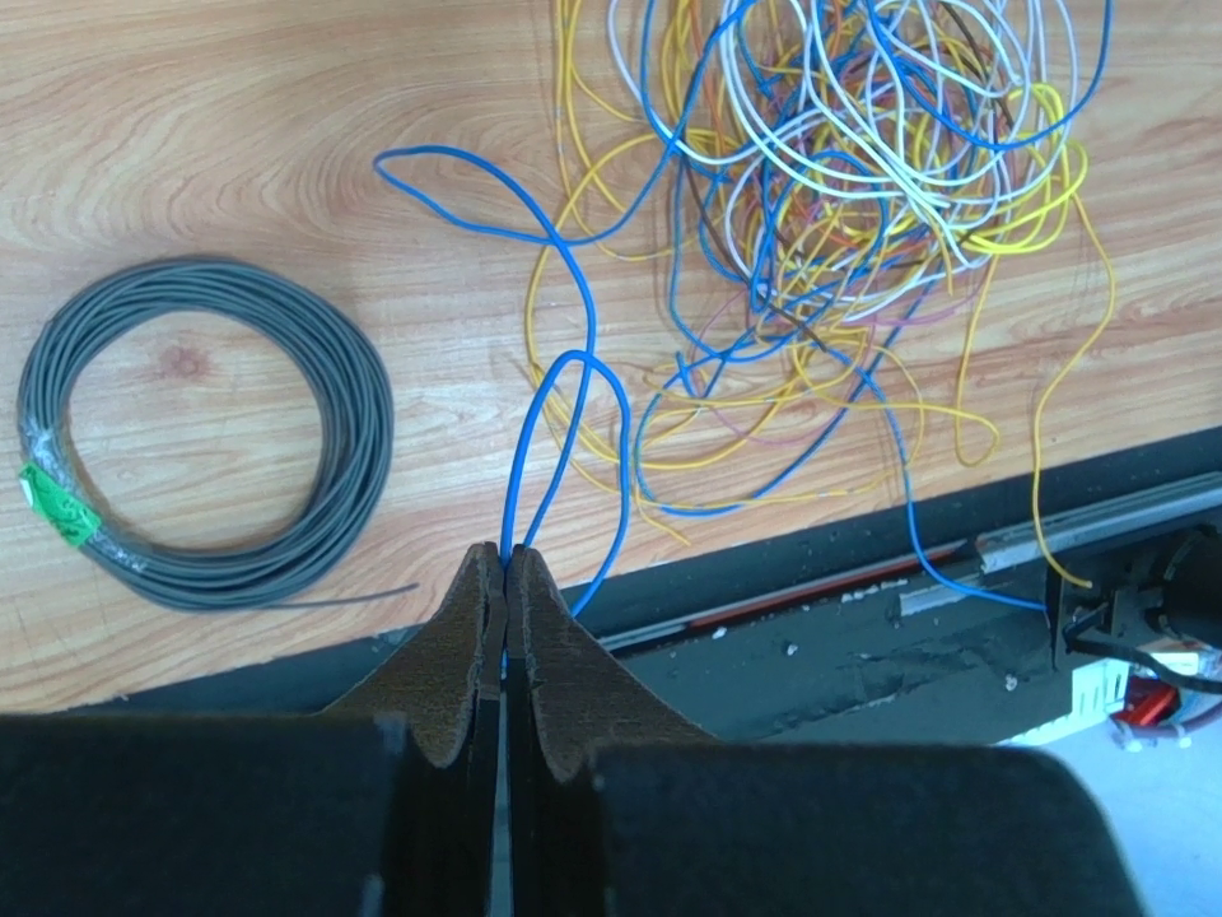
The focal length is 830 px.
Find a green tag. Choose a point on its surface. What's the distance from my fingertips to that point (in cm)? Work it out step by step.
Where the fingertips would meet: at (506, 571), depth ≈ 14.9 cm
Green tag: at (71, 517), depth ≈ 26.9 cm
Ahead = object depth - fingertip depth = 26.9 - 14.9 = 12.0 cm
Right of the fingertips ≈ -14.3 cm
Down from the fingertips ≈ -0.2 cm
Straight-line distance = sqrt(ahead^2 + right^2 + down^2) = sqrt(12.0^2 + (-14.3)^2 + (-0.2)^2) = 18.7 cm
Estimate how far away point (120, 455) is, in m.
0.280
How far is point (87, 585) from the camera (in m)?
0.286
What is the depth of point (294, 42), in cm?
26.9
